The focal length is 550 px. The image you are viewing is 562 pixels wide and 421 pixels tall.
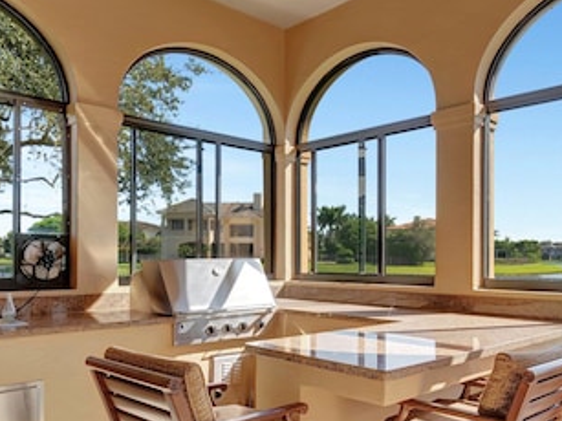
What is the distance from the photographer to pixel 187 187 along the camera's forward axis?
15.3 feet

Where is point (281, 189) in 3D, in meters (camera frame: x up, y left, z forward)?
(0.18, -0.01, 5.23)

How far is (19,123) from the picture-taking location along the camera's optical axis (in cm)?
384

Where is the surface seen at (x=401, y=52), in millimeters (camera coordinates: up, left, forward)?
(1215, -954, 4408)

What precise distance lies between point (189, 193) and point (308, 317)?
5.14ft

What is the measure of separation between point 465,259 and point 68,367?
8.51 feet

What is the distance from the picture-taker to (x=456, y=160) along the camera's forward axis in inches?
150

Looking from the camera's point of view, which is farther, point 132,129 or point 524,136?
point 132,129

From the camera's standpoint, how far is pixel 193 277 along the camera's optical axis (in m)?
3.75

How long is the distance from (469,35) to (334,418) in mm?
2796

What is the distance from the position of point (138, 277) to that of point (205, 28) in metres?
2.13

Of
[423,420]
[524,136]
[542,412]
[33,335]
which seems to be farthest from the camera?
[524,136]

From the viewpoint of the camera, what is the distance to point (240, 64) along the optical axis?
496cm

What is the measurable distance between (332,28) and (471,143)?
174 centimetres

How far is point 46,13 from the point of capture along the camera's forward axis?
3.86m

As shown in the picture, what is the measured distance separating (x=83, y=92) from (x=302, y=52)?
1999mm

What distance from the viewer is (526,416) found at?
1.64 meters

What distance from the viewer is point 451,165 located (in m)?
3.84

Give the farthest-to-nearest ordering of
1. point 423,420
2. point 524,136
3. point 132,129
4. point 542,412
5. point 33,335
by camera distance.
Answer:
1. point 132,129
2. point 524,136
3. point 33,335
4. point 423,420
5. point 542,412

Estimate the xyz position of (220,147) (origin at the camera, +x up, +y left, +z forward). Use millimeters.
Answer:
(523, 504, 4894)

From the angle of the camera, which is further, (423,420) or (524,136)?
(524,136)

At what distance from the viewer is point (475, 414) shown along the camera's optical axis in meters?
1.79

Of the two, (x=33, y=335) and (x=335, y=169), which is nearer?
(x=33, y=335)
